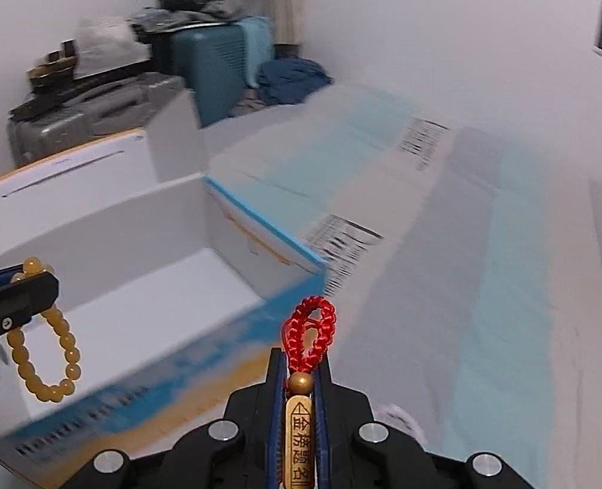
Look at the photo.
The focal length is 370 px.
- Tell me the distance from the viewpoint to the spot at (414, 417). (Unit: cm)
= 34.7
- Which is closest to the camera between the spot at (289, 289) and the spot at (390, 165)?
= spot at (289, 289)
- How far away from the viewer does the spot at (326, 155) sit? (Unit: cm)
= 84.0
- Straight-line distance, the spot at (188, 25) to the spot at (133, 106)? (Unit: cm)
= 31.7
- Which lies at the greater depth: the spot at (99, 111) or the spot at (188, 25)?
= spot at (188, 25)
